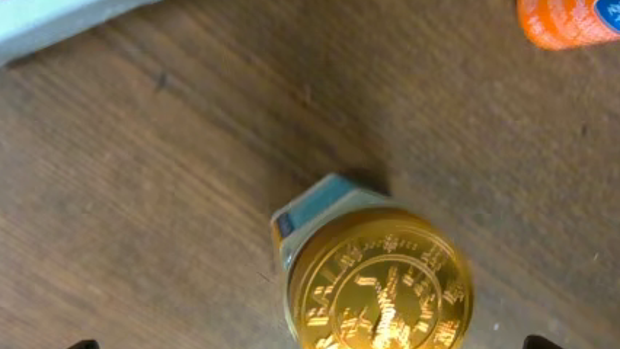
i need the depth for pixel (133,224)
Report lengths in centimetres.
13.7 centimetres
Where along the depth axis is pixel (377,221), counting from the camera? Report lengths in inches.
3.7 inches
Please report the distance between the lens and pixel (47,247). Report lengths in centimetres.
13.4 centimetres
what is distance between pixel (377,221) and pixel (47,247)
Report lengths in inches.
3.8 inches
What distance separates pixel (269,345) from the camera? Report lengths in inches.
5.8 inches
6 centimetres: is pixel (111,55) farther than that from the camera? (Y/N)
Y
